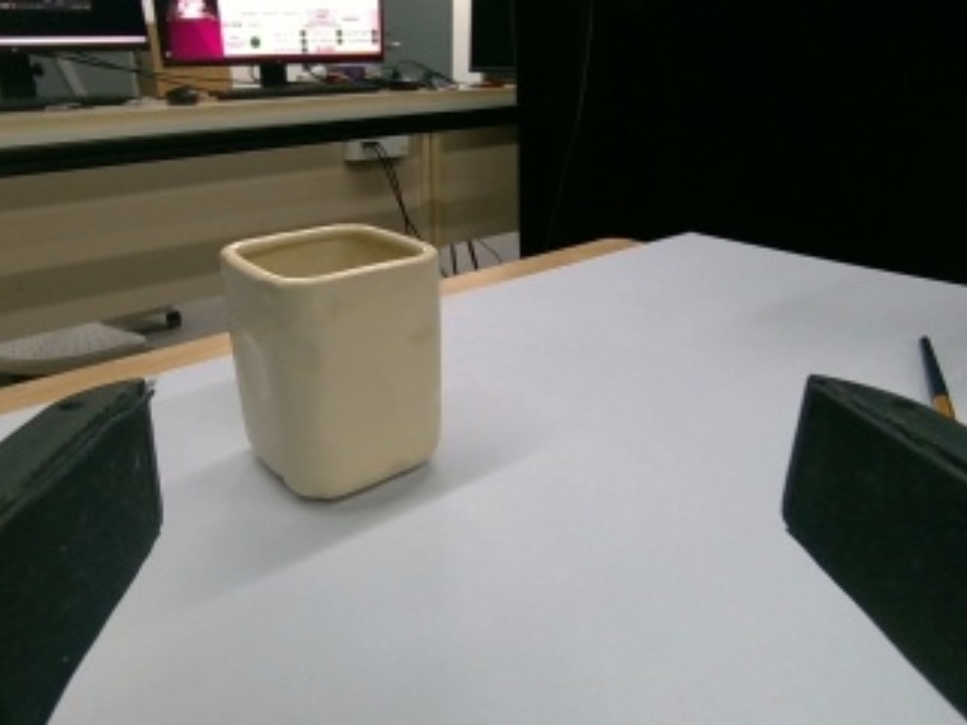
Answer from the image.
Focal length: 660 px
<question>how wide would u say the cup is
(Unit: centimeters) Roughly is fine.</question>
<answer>10</answer>
